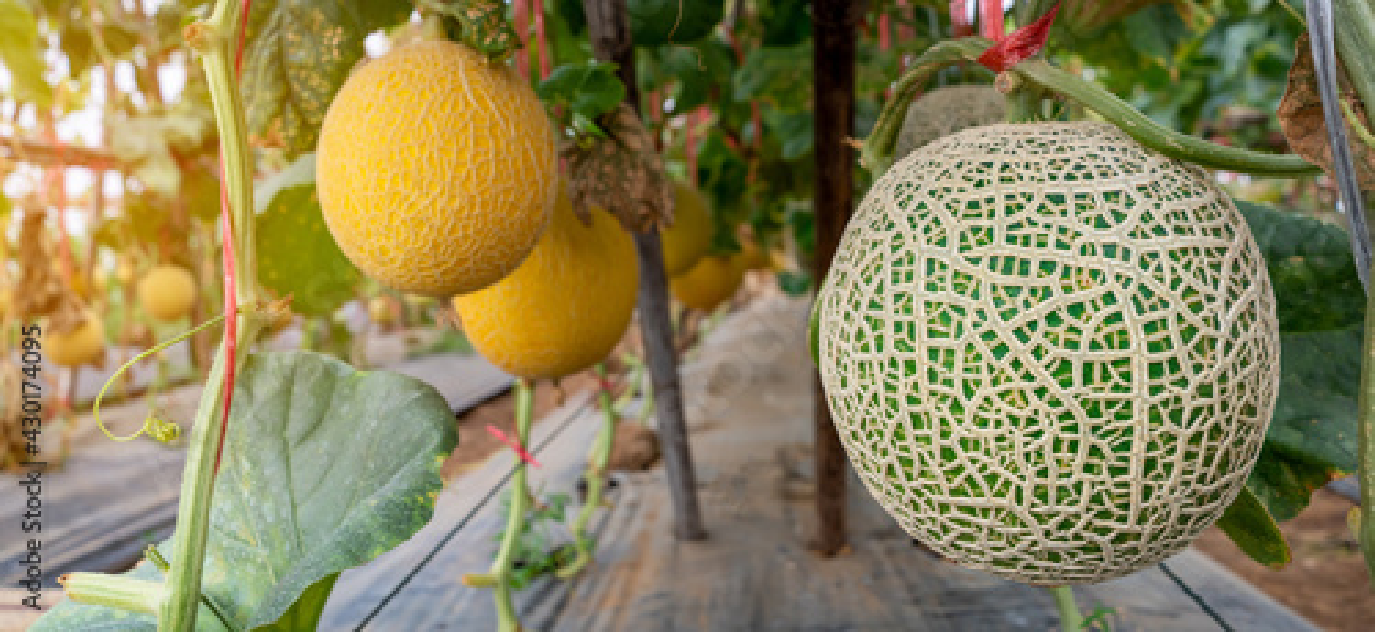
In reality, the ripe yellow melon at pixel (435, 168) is 11.7 cm wide.
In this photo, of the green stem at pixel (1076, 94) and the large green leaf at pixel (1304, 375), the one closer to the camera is the green stem.
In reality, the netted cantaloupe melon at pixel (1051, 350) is 15.4 cm wide.
